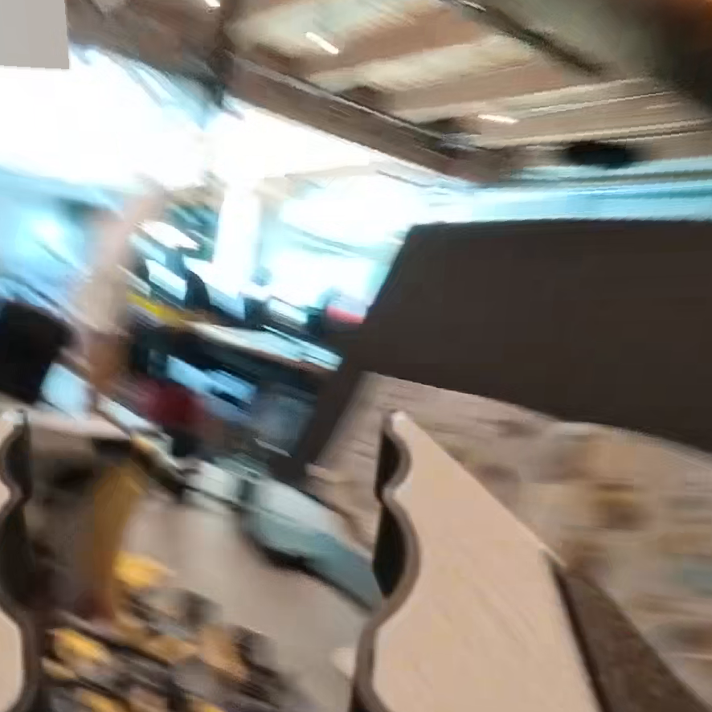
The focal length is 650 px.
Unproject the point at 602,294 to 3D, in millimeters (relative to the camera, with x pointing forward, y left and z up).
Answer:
(528, -163, 35)

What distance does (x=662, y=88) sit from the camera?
14.658 ft

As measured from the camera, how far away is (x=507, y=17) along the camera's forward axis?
5.022 metres

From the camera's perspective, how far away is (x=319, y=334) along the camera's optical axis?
15.398 ft

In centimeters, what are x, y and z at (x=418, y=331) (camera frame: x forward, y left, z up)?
(62.0, -4.6, 1.5)

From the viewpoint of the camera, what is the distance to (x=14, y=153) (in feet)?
16.030

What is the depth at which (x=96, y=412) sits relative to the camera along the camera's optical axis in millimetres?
1028

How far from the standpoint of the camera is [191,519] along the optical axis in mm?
837

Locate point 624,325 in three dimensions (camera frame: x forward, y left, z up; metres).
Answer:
(0.505, -0.171, 0.012)

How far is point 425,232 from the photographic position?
68.7cm

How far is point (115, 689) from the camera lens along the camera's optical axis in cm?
43.2

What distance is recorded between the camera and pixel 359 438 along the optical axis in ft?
1.972
